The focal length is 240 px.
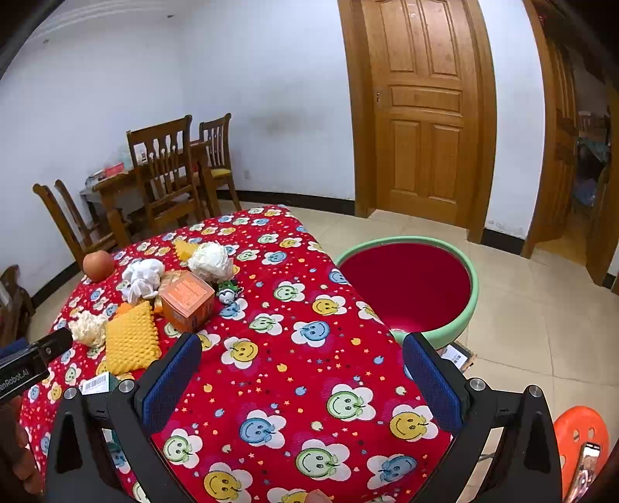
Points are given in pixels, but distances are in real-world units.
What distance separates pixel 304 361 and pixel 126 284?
357 mm

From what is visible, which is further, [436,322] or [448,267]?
[436,322]

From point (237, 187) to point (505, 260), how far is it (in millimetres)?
2481

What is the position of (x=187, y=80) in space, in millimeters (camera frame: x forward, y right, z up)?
(1884, -1332, 2107)

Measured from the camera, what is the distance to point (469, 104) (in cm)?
103.0

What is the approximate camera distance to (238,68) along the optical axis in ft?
5.135

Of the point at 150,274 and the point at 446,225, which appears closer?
the point at 150,274

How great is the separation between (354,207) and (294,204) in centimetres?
56.8

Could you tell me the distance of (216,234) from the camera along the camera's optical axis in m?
0.469

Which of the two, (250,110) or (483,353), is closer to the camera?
(483,353)

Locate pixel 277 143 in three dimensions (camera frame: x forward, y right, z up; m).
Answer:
(1.842, -0.230, 1.032)

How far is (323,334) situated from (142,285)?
0.232 m

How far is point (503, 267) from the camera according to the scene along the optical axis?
1.097 metres

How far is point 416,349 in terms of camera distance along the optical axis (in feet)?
0.304

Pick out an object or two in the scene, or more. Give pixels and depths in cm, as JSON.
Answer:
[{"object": "green-rimmed bin", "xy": [469, 305], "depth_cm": 26.6}]

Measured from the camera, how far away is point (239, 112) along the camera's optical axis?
72.31 inches

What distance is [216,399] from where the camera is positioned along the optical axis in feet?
0.583

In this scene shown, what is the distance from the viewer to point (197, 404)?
0.173 meters
